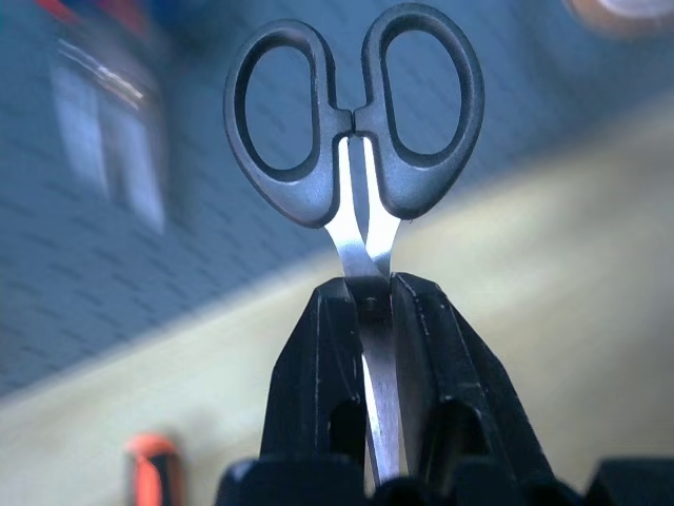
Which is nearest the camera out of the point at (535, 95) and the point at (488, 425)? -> point at (488, 425)
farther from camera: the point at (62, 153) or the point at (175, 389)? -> point at (175, 389)
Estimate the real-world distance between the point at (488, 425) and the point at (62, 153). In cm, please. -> 24.4
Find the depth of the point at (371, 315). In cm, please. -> 10.0
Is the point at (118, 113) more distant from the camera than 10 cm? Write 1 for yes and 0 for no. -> 1
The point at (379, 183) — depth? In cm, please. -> 10.0
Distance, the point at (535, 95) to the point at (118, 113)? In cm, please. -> 29.9
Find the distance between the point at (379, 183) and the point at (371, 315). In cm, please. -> 3.2
